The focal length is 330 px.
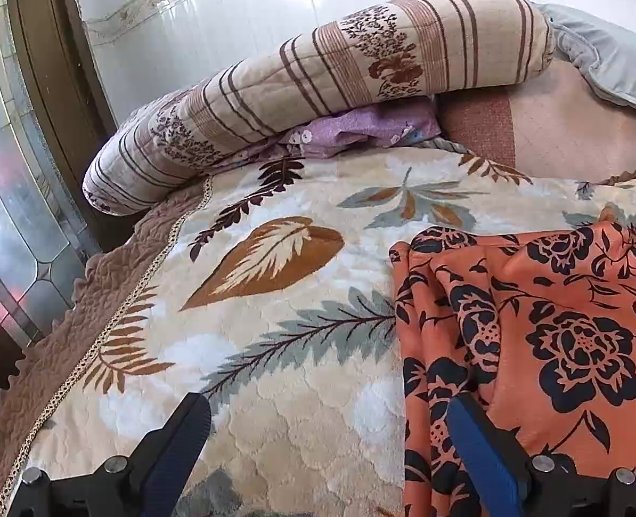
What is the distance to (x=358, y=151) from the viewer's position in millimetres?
445

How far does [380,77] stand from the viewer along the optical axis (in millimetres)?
342

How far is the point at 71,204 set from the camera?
0.67 metres

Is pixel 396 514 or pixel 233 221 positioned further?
pixel 233 221

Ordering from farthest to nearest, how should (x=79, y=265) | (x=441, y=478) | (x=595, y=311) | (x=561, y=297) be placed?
(x=79, y=265) → (x=561, y=297) → (x=595, y=311) → (x=441, y=478)

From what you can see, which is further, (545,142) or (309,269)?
(545,142)

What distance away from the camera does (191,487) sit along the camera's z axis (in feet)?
0.50

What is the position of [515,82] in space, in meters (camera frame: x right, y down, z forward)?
(0.259, -0.251, 0.336)

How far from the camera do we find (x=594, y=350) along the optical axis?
0.399 ft

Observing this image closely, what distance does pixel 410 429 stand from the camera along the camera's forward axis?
0.471 ft

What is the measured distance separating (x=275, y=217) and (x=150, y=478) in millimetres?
351

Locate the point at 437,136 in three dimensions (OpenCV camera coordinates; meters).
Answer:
(0.181, -0.195, 0.459)

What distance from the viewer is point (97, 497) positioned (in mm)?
47

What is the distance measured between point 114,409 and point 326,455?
181mm

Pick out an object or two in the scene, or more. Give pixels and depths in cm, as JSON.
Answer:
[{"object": "leaf-patterned blanket", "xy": [274, 367], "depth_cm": 22.2}, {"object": "purple cloth", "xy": [359, 130], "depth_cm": 38.9}, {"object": "striped bolster pillow", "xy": [327, 90], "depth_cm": 35.5}]

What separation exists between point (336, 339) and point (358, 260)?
9.1 cm

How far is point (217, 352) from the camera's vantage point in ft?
0.80

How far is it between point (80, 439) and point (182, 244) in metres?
0.27
